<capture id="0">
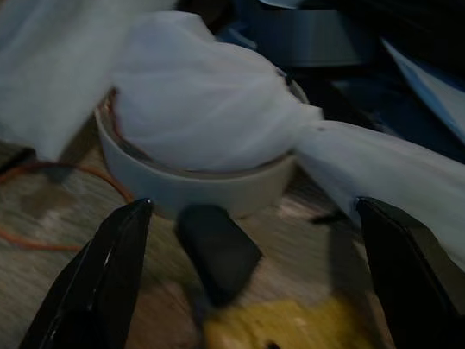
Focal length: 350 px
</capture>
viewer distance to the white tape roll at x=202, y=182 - 106 millimetres.
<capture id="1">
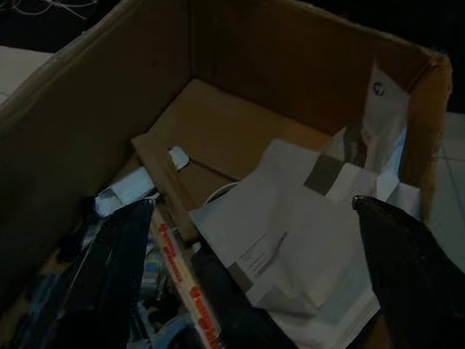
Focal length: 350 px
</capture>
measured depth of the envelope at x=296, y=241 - 291 millimetres.
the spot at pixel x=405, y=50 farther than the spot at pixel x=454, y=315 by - 295 millimetres.
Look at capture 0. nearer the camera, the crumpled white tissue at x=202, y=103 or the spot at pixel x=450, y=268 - The spot at pixel x=450, y=268.
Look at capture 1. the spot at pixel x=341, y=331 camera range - 241 millimetres.
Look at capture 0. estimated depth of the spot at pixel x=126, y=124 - 113 millimetres.
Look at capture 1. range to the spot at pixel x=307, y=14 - 373 millimetres.
